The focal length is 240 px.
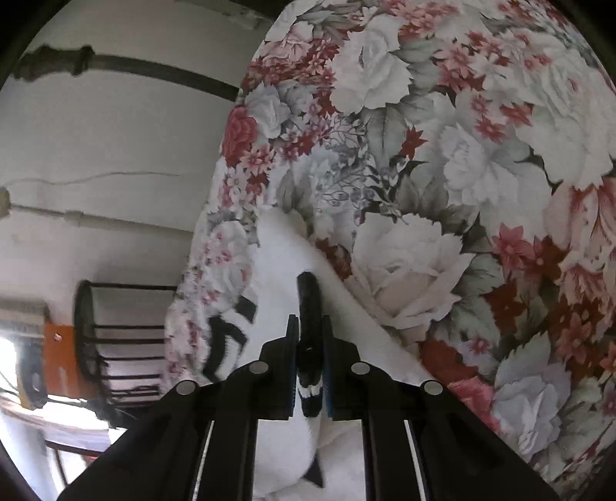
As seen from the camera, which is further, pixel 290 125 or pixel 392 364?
pixel 290 125

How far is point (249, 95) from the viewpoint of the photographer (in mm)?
204

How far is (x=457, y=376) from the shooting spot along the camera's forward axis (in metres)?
0.096

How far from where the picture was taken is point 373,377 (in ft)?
0.231

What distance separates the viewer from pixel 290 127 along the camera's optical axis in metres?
0.187

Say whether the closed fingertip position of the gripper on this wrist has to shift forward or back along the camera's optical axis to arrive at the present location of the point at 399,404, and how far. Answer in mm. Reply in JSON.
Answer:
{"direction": "back", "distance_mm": 72}

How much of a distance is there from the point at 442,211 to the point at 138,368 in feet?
4.759

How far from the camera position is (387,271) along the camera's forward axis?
0.433 ft

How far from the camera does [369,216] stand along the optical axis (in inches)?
5.44

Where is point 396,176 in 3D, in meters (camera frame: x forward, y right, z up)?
(0.125, 0.051, 0.049)

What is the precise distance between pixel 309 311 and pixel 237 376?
6.1cm

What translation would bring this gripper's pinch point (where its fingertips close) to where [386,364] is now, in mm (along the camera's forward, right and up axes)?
(-14, 41, -20)

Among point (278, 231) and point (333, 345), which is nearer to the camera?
point (333, 345)

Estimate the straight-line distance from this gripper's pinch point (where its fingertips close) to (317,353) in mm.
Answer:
28

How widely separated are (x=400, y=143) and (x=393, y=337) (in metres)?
0.117

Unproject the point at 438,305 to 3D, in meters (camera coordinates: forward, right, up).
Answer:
(0.114, 0.071, -0.024)

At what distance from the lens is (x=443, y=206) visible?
0.362 feet

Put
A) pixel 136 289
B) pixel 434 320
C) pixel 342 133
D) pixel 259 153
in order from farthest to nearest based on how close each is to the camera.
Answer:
pixel 136 289 > pixel 259 153 > pixel 342 133 > pixel 434 320

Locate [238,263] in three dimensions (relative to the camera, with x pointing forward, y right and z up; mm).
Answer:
(238, -73, -2)

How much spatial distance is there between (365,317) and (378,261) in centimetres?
3.4

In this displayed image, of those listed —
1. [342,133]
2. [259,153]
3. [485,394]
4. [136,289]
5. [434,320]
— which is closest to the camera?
[485,394]

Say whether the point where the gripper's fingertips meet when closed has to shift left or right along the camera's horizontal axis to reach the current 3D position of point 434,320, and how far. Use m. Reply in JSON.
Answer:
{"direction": "right", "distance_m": 0.069}

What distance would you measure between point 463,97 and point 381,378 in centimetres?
14.9

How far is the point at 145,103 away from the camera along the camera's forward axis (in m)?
0.383

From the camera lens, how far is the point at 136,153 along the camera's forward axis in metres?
0.464

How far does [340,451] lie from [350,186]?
20.1 cm

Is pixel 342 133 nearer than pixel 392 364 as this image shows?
No
